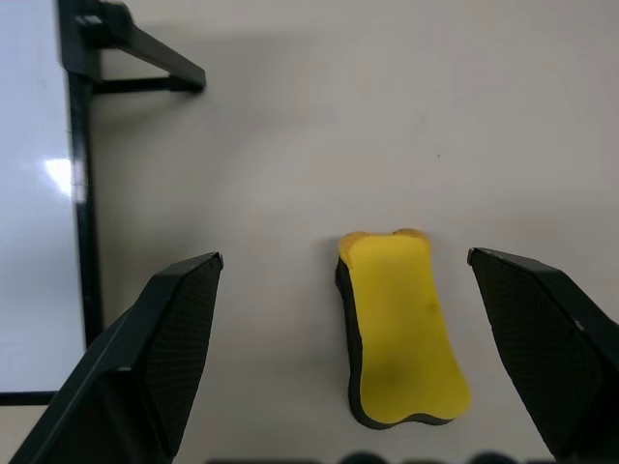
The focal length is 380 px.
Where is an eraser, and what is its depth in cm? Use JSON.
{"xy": [400, 329], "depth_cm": 14.7}
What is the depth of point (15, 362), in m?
0.130
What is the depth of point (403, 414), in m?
0.137
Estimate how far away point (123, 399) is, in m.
0.060
